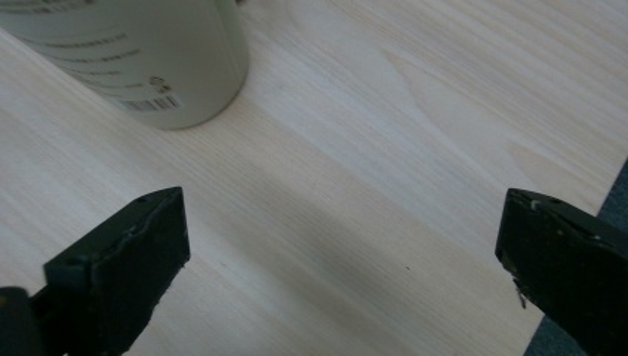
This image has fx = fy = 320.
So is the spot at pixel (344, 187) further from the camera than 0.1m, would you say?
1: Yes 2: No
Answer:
1
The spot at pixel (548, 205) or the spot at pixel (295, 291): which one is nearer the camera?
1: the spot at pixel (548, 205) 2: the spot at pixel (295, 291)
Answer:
1
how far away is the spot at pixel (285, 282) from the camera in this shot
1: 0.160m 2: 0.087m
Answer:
1
